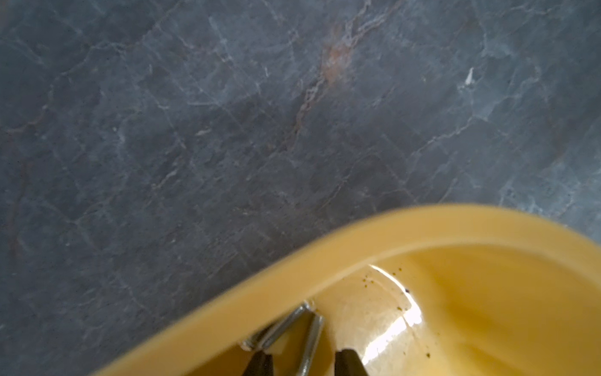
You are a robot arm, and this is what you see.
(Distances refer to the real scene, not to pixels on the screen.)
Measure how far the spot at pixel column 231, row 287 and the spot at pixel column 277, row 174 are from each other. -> ~4.2 cm
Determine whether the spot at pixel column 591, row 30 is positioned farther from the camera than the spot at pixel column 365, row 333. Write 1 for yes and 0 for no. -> 1
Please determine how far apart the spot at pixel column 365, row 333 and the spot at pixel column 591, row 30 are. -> ~15.5 cm
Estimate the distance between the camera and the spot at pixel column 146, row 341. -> ~9.5 cm
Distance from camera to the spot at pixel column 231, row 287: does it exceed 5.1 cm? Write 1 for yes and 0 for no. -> 1
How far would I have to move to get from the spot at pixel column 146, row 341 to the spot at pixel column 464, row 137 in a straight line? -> ~14.0 cm
